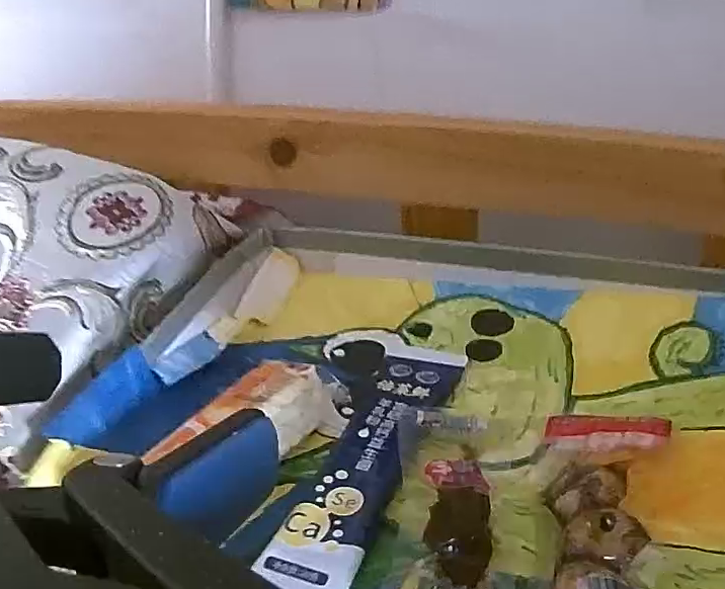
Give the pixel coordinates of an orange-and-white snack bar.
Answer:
[261, 399]

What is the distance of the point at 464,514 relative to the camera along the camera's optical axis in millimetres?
299

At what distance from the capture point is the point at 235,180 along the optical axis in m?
0.521

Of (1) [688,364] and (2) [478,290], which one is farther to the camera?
(2) [478,290]

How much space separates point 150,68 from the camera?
595 mm

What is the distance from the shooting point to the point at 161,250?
464mm

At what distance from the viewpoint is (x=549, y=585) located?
26.8 cm

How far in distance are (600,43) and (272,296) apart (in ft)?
0.882

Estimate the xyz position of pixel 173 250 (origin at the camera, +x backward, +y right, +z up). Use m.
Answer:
(-0.469, -0.120, 0.026)

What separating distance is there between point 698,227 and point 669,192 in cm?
2.7

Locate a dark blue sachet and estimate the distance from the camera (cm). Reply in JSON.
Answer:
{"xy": [363, 473], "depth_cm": 33.6}

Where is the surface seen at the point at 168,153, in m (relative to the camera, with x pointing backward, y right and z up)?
(-0.533, -0.144, 0.099)

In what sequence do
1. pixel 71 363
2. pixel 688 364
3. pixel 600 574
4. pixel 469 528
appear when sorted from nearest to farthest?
pixel 600 574
pixel 469 528
pixel 688 364
pixel 71 363

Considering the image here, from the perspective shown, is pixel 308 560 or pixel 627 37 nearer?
pixel 308 560

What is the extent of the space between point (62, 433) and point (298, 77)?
1.052 feet

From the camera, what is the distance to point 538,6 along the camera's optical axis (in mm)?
467

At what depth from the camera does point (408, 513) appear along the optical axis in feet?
1.069

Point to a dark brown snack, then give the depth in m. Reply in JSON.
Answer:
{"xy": [459, 523], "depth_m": 0.295}

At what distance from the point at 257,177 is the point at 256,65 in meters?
0.104

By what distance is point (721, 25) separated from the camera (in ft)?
1.391
